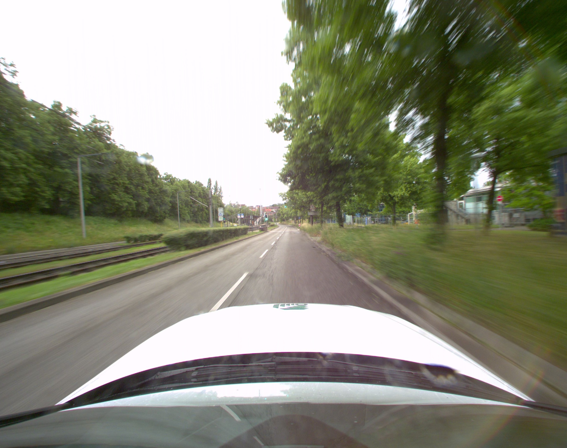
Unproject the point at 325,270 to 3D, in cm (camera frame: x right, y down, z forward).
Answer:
(123, 153, 694)

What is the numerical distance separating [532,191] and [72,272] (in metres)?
32.5

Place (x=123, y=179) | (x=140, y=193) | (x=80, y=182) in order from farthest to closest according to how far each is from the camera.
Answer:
(x=140, y=193) > (x=123, y=179) > (x=80, y=182)

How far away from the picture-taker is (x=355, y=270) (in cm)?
625

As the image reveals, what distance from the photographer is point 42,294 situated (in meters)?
4.33

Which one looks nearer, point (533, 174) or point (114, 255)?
point (114, 255)

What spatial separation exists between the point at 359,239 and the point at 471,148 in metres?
3.63

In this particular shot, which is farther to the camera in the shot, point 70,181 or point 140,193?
point 140,193

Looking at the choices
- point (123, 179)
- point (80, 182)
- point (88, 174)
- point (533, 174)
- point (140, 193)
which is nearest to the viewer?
point (533, 174)

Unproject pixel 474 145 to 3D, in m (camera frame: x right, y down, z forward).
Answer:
(3.34, -1.36, 3.79)

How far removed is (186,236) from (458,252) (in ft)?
41.2

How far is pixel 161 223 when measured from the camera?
172 ft

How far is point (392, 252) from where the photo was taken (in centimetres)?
431

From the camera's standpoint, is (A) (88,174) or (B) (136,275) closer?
(B) (136,275)

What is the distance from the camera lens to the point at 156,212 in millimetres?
49451

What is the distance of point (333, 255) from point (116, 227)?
127 ft

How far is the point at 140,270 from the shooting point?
21.9ft

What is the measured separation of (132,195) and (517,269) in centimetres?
5597

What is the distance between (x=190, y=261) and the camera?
9.02 metres

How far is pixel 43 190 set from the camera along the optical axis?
81.8ft

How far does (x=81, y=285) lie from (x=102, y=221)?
37.9 m

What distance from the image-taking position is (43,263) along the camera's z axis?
10.7 m

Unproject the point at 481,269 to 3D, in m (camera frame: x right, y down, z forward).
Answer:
(2.47, 0.59, 2.70)
